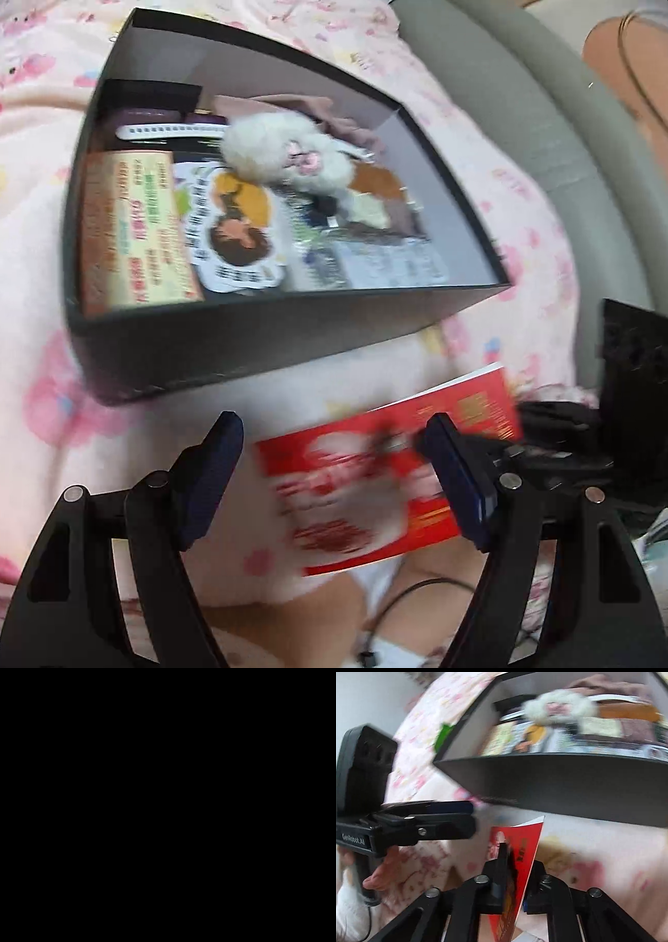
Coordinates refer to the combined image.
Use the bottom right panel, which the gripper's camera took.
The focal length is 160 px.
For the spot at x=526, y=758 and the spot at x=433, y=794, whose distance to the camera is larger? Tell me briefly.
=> The more distant is the spot at x=433, y=794.
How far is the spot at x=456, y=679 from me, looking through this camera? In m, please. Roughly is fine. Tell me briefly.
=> It's about 0.67 m away.
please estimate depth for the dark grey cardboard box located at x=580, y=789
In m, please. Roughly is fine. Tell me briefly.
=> Maybe 0.11 m.
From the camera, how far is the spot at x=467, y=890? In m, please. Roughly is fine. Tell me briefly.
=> About 0.07 m from the camera.
